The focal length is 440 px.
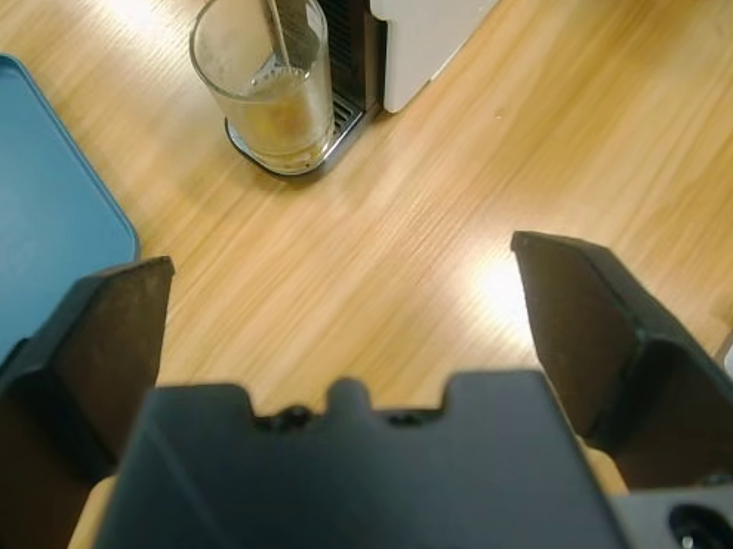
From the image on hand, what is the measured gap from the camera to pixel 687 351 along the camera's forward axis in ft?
0.238

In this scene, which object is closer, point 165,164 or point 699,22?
point 165,164

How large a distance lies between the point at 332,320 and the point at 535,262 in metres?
0.206

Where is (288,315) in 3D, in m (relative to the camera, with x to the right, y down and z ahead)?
(-0.056, 0.029, 0.307)

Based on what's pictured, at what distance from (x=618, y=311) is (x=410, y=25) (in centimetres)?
23.4

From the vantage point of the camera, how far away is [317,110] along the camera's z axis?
26.3 centimetres

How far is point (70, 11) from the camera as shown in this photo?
367 mm

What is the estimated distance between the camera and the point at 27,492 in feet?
0.215

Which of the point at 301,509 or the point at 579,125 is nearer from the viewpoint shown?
the point at 301,509

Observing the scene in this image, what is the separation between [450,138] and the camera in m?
0.338

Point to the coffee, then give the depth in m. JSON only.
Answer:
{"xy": [279, 114], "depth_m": 0.244}

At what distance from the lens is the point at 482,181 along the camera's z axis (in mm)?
330

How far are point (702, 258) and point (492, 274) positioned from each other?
14.3 centimetres

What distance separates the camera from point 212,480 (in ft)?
0.149

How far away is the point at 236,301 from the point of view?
309 mm

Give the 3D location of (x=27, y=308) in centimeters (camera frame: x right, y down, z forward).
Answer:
(-24.8, 2.5, 30.4)

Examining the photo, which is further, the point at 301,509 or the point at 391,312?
the point at 391,312

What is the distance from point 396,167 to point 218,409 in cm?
29.8
